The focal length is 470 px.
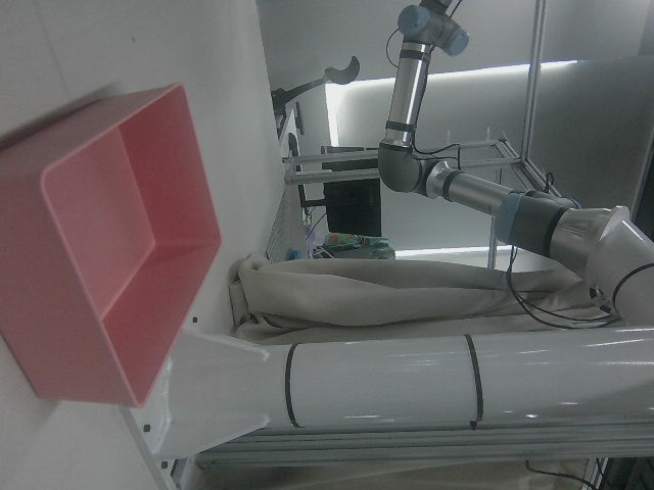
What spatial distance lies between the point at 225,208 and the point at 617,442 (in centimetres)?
85.0

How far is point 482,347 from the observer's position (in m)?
0.655

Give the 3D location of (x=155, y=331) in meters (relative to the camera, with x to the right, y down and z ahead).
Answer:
(-0.192, 0.098, 0.523)

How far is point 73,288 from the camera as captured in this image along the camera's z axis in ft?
1.199

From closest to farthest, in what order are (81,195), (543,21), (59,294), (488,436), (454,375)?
(59,294) < (81,195) < (454,375) < (488,436) < (543,21)

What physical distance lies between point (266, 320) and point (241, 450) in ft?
1.047

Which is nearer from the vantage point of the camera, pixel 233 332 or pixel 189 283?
pixel 189 283

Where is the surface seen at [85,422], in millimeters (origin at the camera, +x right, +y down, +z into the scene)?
(-264, 194, 509)

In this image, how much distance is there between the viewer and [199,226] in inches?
27.07

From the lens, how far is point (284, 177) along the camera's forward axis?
1833 mm

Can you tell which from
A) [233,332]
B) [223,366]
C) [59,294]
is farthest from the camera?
[233,332]

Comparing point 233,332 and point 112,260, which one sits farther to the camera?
point 233,332

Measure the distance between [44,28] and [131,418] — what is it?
1.500 ft

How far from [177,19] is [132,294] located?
0.538 meters

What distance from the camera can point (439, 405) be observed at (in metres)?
0.639

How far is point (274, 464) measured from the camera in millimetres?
804

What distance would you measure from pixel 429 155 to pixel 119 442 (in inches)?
42.58

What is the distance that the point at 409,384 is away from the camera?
641mm

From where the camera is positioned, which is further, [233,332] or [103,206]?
[233,332]

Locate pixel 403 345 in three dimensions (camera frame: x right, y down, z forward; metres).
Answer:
(0.106, 0.148, 0.679)

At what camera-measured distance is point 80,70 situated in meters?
0.547

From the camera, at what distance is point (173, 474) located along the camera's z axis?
713mm

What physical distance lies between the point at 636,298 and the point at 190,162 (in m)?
0.719
